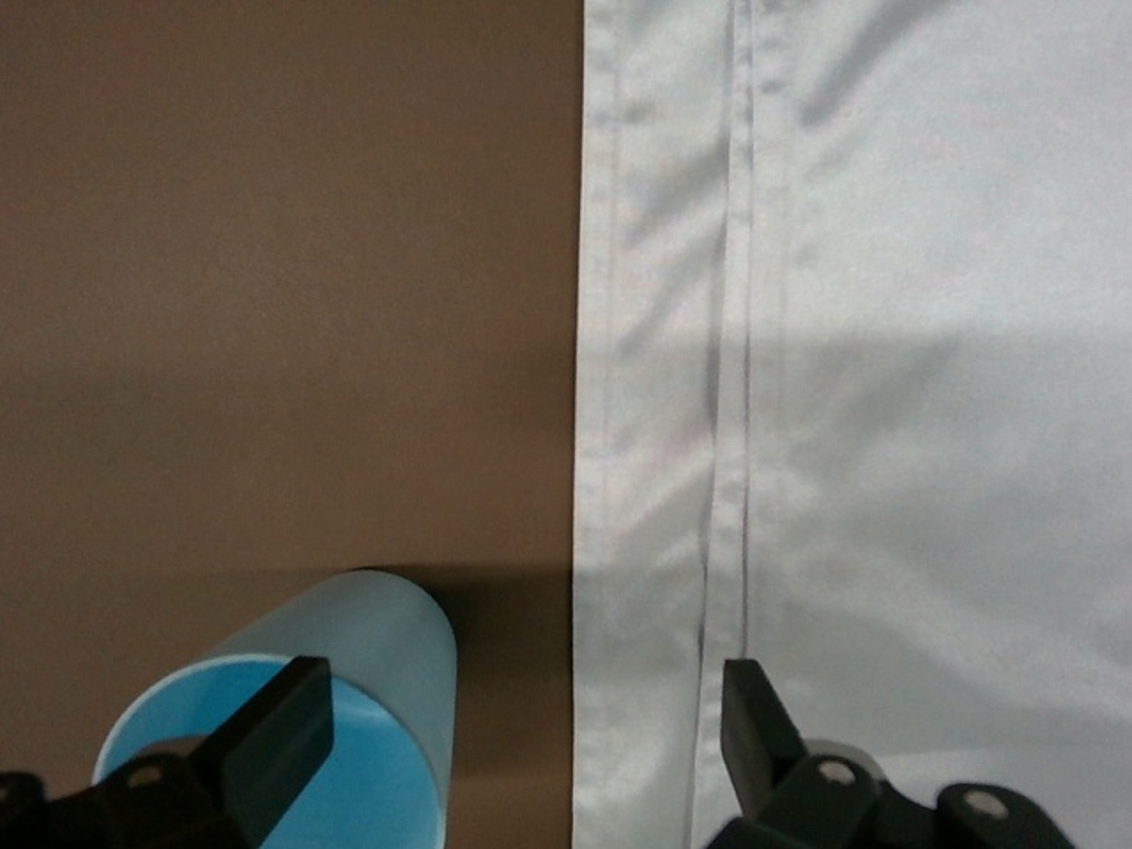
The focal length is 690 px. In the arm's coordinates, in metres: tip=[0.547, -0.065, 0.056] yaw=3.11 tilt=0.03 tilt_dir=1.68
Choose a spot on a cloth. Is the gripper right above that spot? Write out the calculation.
Cloth: at (855, 478)
Going straight down, the gripper lands at: (539, 597)
Error right in the picture ≈ 0.103 m
Error up in the picture ≈ 0.038 m
Picture right, in the arm's axes = (cos(yaw), sin(yaw)) = (cos(3.11), sin(3.11)) = (-1.000, 0.032)
Picture up, in the arm's axes = (-sin(yaw), cos(yaw)) = (-0.032, -1.000)
Move = error right · picture right + error up · picture up = 0.103 · (-1.000, 0.032) + 0.038 · (-0.032, -1.000) = (-0.104, -0.035) m
New position = tip + move = (0.547, -0.065) + (-0.104, -0.035) = (0.443, -0.100) m
Length of the move = √((-0.104)² + (-0.035)²) = 0.110 m
Lined up (within 0.02 m)? 0.110 ≥ 0.02, so no
